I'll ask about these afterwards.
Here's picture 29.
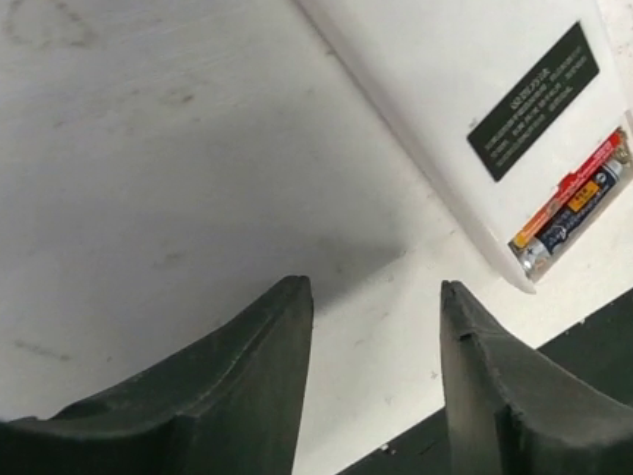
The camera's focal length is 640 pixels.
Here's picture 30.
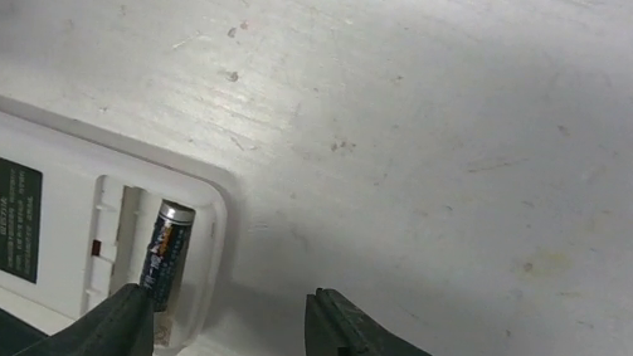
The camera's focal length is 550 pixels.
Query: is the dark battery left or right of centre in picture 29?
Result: Right.
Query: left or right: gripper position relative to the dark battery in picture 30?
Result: Right.
